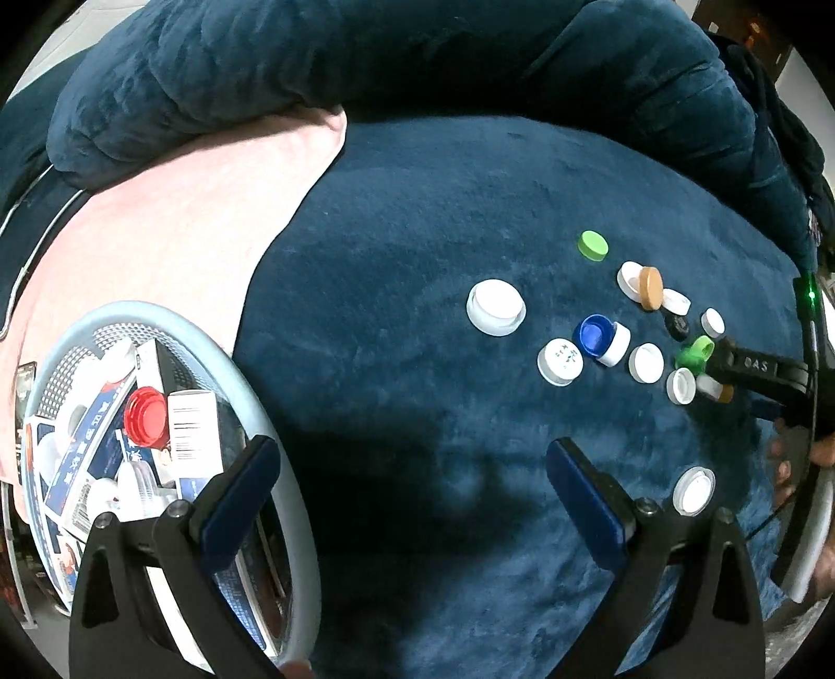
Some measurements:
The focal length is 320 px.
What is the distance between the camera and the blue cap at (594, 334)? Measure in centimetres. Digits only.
21.3
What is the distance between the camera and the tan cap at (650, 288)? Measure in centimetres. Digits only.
22.1
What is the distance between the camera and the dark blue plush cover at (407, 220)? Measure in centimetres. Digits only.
26.2
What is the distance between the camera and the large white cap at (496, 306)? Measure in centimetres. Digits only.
20.6
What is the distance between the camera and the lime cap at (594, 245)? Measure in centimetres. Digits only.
25.2
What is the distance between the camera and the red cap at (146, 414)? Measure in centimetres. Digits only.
11.7
